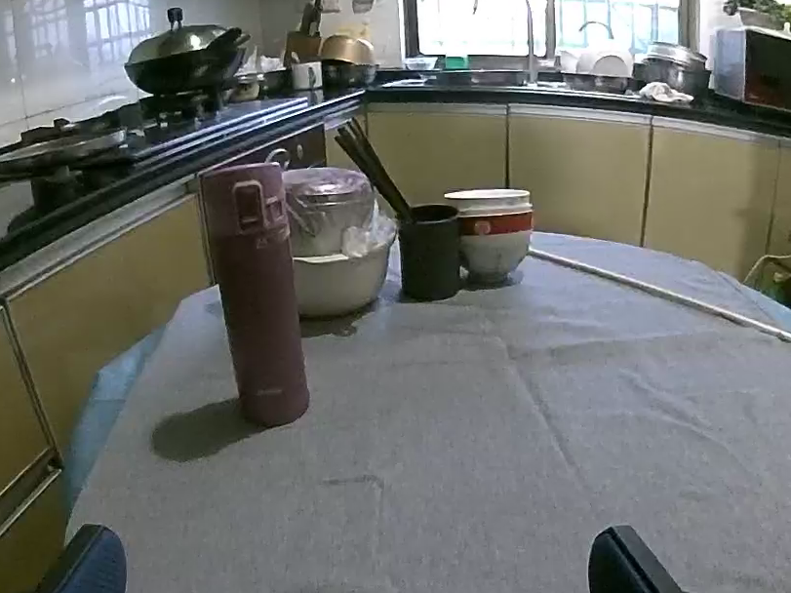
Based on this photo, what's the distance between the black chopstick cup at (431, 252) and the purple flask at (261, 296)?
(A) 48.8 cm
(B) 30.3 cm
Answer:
(B) 30.3 cm
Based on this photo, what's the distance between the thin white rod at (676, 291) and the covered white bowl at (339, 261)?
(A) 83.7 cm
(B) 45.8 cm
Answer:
(B) 45.8 cm
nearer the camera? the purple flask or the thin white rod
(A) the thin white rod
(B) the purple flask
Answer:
(B) the purple flask
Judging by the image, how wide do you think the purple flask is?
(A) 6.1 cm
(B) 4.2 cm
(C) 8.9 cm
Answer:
(A) 6.1 cm
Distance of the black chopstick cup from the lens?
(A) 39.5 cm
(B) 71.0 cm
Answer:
(B) 71.0 cm
